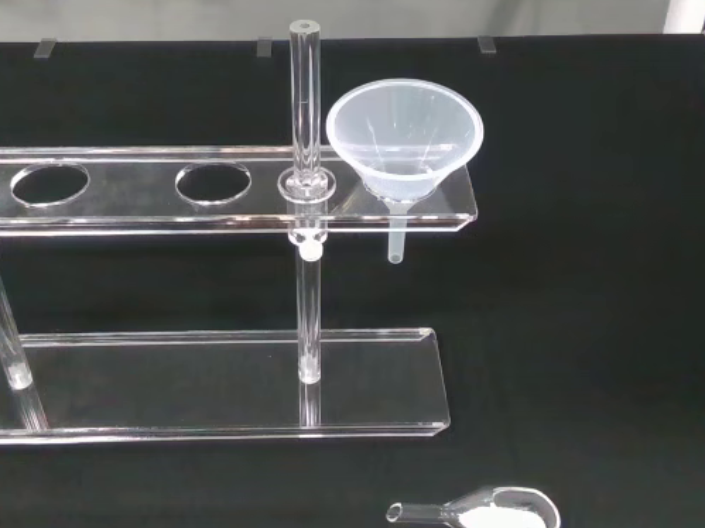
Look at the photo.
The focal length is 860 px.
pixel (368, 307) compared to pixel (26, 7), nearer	pixel (368, 307)
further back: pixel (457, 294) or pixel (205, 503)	pixel (457, 294)
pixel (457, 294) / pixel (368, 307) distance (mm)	76
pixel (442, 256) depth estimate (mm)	759
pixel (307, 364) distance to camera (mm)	621
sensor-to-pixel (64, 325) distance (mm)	684
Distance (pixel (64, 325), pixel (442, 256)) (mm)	322
